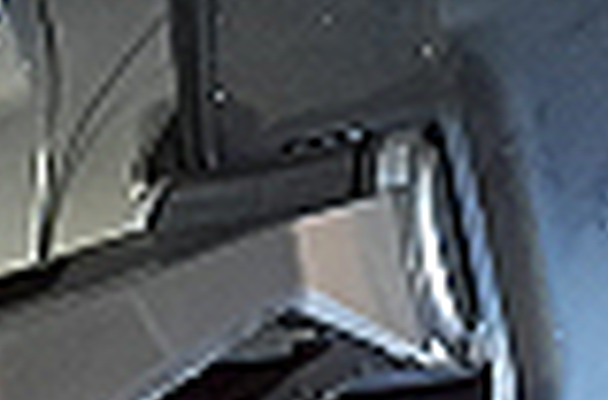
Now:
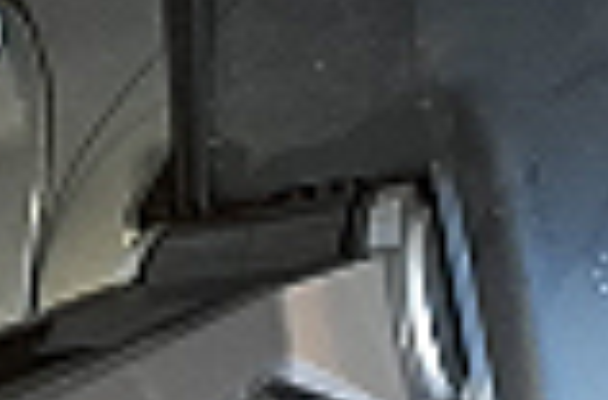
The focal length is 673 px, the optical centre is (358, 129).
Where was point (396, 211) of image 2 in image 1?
[403, 156]
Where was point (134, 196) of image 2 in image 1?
[142, 150]
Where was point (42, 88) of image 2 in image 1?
[44, 48]
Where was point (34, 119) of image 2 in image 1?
[38, 80]
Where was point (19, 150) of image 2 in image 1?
[24, 111]
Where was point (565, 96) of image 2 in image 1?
[572, 36]
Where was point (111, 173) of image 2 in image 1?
[118, 130]
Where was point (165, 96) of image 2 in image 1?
[168, 52]
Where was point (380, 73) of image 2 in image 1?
[385, 22]
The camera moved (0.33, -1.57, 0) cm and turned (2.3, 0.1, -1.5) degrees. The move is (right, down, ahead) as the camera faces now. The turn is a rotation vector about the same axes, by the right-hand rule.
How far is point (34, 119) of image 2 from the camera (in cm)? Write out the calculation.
Match in image 1: (38, 80)
Lens distortion: small
With the camera's turn undone = (38, 80) rotated by (-2.3, -0.1, 1.5) degrees = (38, 99)
Shift in y = 99 - 119 = -20 px
Pixels from centre = 99 - 129 = -30 px
Depth = (focal length * move down - pixels from centre * move ahead) / shift = (673 * (-1.57) - (-30) * 0) / (-20) = (-1056.61 - 0) / (-20) = -1056.61 / (-20) = 52.8 cm
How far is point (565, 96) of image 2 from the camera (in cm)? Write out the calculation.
Match in image 1: (572, 36)
Lens distortion: small
With the camera's turn undone = (572, 36) rotated by (-2.3, -0.1, 1.5) degrees = (572, 69)
Shift in y = 69 - 96 = -27 px
Pixels from centre = 69 - 129 = -60 px
Depth = (focal length * move down - pixels from centre * move ahead) / shift = (673 * (-1.57) - (-60) * 0) / (-27) = (-1056.61 - 0) / (-27) = -1056.61 / (-27) = 39.1 cm
